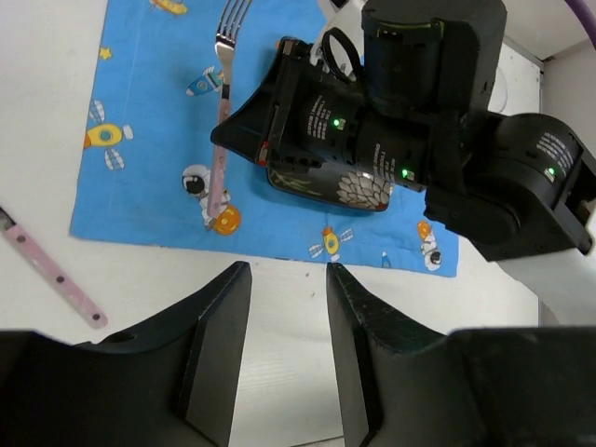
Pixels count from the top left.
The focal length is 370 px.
From this vantage point, how far off is the knife @ (x=51, y=270)? 315 mm
What is the depth value of point (x=159, y=348)? 61 mm
In this picture, how far from the camera is the dish @ (x=322, y=184)? 461 mm
Which is more close to camera, the fork @ (x=218, y=175) or point (x=499, y=46)? point (x=499, y=46)
Estimate how far from the lens point (x=456, y=100) is. 193 mm
How much is the distance from the dish @ (x=322, y=184) to the fork @ (x=218, y=175)? 150 mm
Please report the distance between the lens and point (x=423, y=40). 176 mm
